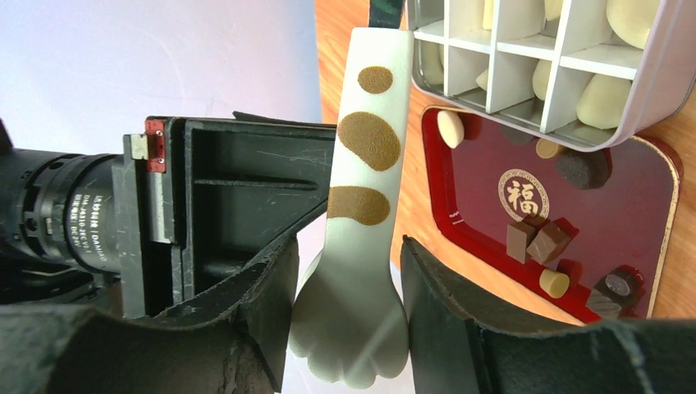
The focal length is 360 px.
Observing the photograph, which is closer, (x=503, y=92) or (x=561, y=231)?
(x=503, y=92)

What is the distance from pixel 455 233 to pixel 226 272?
1.097 feet

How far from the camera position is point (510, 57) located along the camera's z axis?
236 mm

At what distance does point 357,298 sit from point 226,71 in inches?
24.01

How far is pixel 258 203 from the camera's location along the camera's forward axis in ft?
0.49

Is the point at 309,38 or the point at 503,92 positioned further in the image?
the point at 309,38

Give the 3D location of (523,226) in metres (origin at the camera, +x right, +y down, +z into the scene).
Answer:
(0.155, 0.024, 0.325)

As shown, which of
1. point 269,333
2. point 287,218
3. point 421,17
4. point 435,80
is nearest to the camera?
point 269,333

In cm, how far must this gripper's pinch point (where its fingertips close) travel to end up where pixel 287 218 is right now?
2.8

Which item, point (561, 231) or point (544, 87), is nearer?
point (544, 87)

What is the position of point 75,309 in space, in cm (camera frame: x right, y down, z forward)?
(-2.8, 1.1, 3.5)

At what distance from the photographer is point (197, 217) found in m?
0.14

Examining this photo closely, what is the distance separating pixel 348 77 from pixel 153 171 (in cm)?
8.2

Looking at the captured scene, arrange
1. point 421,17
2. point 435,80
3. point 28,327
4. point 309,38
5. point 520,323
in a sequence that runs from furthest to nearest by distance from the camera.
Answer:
point 309,38 → point 435,80 → point 421,17 → point 520,323 → point 28,327

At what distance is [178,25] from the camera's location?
0.54 meters

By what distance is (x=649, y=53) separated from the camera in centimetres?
15.4

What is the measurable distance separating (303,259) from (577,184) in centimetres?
52.7

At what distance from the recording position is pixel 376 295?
119mm

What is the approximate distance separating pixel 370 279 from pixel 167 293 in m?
0.09

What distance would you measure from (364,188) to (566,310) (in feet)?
0.92

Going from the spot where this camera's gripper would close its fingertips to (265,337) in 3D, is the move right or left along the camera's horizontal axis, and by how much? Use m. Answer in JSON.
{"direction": "left", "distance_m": 0.021}

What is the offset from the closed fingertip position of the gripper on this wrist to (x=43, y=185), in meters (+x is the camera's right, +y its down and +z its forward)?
(-0.136, -0.024, 0.005)

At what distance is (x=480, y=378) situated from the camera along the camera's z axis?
0.06 meters

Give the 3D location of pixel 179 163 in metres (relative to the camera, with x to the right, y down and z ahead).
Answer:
(-0.067, -0.014, 0.134)

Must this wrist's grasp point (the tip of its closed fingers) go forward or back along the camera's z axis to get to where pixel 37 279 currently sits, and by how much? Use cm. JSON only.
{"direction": "forward", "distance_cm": 3.4}

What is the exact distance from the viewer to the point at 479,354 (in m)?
0.06

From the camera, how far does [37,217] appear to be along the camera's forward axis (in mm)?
152
